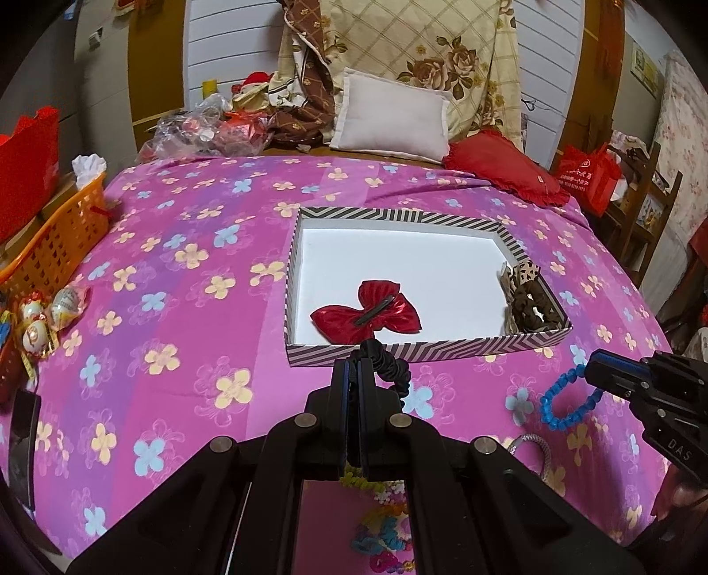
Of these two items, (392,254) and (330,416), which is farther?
(392,254)

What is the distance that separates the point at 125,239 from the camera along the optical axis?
1.142ft

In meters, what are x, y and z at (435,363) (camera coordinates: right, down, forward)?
(0.079, 0.065, 0.252)

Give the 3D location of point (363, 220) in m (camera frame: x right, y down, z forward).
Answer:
(0.013, -0.110, 0.383)

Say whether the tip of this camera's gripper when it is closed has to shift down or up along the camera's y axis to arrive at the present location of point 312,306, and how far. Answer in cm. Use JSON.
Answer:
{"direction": "up", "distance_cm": 2.5}

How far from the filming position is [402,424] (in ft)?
0.248

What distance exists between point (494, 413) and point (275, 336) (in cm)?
22.5

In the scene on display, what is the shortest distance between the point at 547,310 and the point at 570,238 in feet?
1.354

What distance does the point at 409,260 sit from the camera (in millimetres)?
355

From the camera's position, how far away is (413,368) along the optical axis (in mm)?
247

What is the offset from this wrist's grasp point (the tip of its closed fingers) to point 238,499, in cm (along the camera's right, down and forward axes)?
(-3.3, 2.3, -7.4)

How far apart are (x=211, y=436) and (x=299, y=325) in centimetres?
13.7

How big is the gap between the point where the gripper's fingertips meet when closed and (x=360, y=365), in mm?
19

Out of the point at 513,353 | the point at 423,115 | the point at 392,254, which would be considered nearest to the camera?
the point at 513,353

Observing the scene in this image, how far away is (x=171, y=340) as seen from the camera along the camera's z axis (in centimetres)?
23.6

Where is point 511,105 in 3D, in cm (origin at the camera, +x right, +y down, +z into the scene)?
(59.8, -73.3, 71.4)

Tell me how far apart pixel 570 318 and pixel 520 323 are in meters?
0.134

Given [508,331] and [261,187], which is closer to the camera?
[508,331]

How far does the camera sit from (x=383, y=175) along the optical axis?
1.776 ft

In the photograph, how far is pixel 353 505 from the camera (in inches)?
6.20

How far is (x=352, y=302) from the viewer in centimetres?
29.5

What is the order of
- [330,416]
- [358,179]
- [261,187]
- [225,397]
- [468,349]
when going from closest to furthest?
1. [330,416]
2. [225,397]
3. [468,349]
4. [261,187]
5. [358,179]

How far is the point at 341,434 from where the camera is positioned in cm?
7.4

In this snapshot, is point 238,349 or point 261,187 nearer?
point 238,349

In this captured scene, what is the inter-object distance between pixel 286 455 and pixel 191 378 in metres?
0.204

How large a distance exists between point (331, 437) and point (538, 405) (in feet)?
0.845

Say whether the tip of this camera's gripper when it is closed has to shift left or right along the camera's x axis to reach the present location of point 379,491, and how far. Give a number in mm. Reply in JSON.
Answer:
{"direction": "right", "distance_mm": 19}
